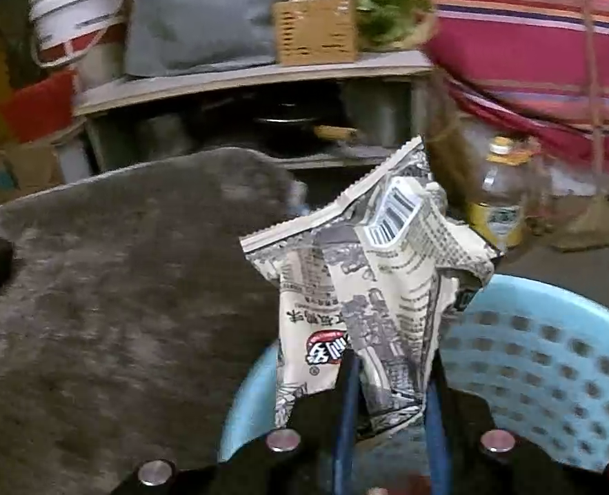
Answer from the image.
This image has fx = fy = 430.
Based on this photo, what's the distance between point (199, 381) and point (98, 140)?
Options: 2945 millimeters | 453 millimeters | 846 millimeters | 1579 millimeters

846 millimeters

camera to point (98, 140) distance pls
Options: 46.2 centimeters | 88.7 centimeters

88.7 centimeters

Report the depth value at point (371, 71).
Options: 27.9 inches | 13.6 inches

27.9 inches

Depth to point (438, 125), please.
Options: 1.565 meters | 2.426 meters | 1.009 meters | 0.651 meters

1.009 meters

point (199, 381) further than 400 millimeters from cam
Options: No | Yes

No

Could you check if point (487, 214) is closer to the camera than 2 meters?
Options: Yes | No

Yes

